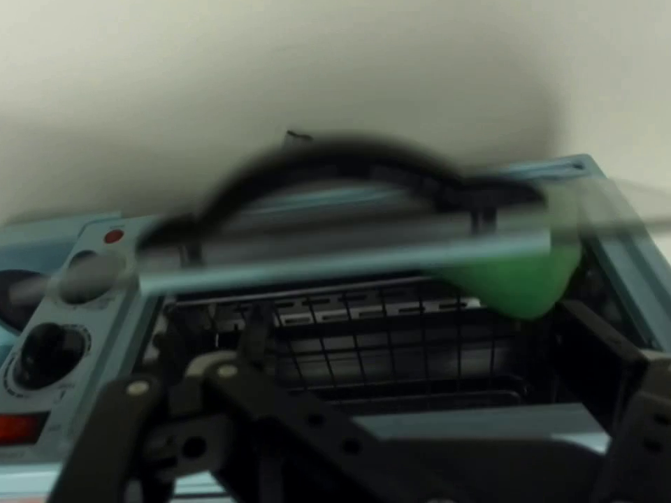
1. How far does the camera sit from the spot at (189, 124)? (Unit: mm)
317 millimetres.
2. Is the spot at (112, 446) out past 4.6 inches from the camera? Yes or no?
No.
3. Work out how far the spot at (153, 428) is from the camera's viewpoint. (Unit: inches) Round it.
4 inches.
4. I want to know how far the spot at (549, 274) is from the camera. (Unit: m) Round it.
0.24 metres.
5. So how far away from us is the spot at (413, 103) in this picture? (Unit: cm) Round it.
31 centimetres.
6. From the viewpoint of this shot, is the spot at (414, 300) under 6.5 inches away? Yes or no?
No.
